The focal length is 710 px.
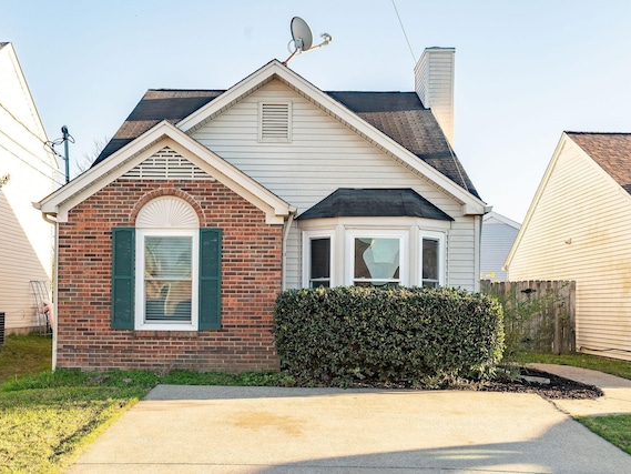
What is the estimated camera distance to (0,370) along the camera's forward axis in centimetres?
1394

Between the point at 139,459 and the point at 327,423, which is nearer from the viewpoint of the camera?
the point at 139,459

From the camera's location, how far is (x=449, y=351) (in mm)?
10179

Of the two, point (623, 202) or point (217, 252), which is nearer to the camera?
point (217, 252)

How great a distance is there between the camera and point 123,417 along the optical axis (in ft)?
25.5

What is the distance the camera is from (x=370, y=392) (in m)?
9.84

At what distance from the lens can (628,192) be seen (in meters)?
15.9

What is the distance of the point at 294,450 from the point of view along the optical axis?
6659mm

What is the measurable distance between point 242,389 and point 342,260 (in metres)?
2.94

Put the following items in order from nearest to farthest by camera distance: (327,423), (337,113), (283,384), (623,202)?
(327,423) < (283,384) < (337,113) < (623,202)

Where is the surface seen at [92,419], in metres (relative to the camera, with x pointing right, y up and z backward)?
(-2.36, -1.93, -7.56)

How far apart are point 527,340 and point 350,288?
3.79m

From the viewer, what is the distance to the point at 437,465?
6254mm

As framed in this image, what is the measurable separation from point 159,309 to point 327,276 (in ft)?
9.32

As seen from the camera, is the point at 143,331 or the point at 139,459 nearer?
the point at 139,459

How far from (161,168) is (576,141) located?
1188 centimetres

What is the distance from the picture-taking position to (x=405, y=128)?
14218 millimetres

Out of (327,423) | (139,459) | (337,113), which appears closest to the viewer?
(139,459)

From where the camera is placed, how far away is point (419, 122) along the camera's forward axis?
1445 centimetres

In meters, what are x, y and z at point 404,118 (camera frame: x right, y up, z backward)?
(1.82, 2.43, -14.64)

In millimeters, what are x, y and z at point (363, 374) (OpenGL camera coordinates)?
(699, -2015, -10464)

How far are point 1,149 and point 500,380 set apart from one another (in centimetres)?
1509

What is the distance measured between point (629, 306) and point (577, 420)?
8580 mm
